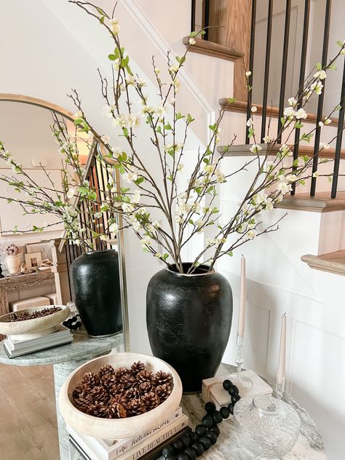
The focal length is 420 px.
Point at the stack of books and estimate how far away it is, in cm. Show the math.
Location: (134, 444)
Edges: (78, 450), (189, 431)
Apparent size = √((189 − 78)² + (450 − 431)²) = 113 px
Actual size ≈ 27.5 cm
Depth = focal length × actual size / apparent size = 420 × 27.5 / 113 = 102.2 cm
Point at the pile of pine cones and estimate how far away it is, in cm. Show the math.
Location: (121, 391)
Edges: (73, 397), (172, 384)
Apparent size = √((172 − 73)² + (397 − 384)²) = 100 px
Actual size ≈ 25.5 cm
Depth = focal length × actual size / apparent size = 420 × 25.5 / 100 = 107.1 cm
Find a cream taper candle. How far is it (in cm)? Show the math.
Location: (242, 300)
Edges: (241, 336), (243, 256)
Apparent size = √((243 − 241)² + (336 − 256)²) = 80 px
Actual size ≈ 24.3 cm
Depth = focal length × actual size / apparent size = 420 × 24.3 / 80 = 127.6 cm
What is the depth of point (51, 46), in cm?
145.8
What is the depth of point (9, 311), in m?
1.488
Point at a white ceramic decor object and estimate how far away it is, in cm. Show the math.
Location: (119, 424)
Edges: (60, 410), (181, 388)
Apparent size = √((181 − 60)² + (410 − 388)²) = 123 px
Actual size ≈ 28.5 cm
Depth = focal length × actual size / apparent size = 420 × 28.5 / 123 = 97.3 cm
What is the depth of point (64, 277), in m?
1.575
